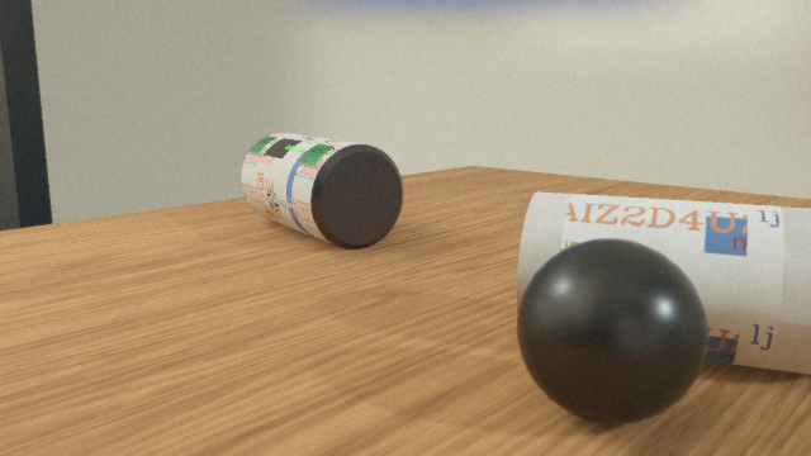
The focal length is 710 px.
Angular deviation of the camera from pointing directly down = 78°
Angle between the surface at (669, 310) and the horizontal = 63°
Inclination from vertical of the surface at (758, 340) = 24°
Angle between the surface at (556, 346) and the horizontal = 89°
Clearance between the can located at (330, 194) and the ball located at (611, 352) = 20.7 centimeters
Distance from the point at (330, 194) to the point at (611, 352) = 25.7 centimeters
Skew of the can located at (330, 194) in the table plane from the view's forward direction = 34°
